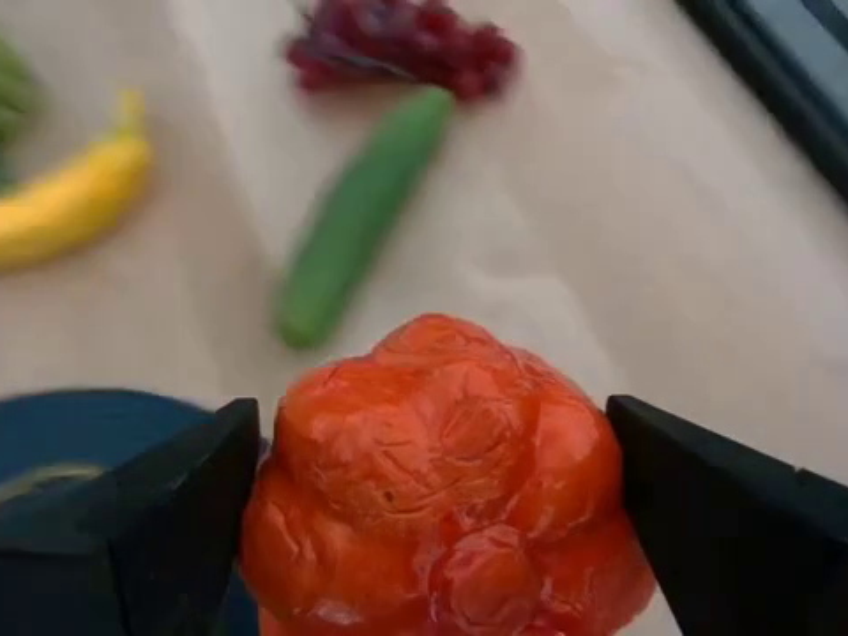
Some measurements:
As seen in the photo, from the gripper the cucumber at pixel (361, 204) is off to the left.
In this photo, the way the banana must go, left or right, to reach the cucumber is right.
